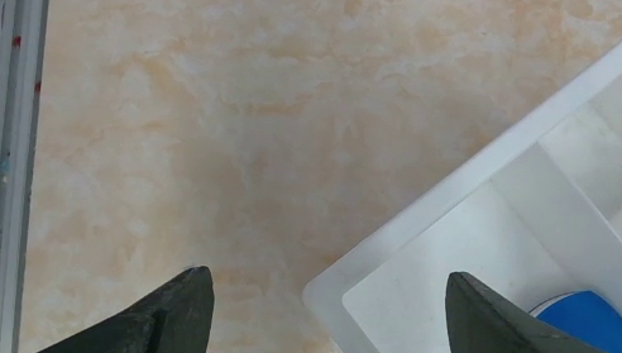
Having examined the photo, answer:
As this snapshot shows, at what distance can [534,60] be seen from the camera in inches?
18.87

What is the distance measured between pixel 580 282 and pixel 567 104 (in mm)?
84

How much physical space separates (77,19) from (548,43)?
40.8cm

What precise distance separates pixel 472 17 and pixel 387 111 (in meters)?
0.117

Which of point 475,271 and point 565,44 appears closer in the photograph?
point 475,271

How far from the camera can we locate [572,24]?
487 millimetres

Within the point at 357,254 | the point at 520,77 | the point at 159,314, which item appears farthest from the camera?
the point at 520,77

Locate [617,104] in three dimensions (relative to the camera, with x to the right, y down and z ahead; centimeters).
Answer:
(13.5, -3.2, 23.8)

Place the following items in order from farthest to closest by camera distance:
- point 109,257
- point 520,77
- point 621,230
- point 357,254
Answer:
point 520,77 > point 109,257 > point 621,230 > point 357,254

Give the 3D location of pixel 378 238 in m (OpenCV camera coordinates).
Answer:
(0.022, 0.021, 0.179)

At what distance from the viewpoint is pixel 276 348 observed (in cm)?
42.2

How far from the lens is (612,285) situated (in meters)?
0.207

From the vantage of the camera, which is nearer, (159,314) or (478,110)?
(159,314)

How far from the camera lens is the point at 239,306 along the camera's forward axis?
1.406 feet

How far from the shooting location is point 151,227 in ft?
1.448

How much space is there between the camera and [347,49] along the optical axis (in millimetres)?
478

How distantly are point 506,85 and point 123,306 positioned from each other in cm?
36.8

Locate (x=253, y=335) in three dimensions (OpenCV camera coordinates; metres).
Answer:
(-0.045, 0.126, 0.424)

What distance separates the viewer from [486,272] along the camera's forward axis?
0.235 m

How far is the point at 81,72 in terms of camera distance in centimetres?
46.9

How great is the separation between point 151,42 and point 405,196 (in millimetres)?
252

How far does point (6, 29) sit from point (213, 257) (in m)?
0.303

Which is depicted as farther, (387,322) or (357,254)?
(387,322)
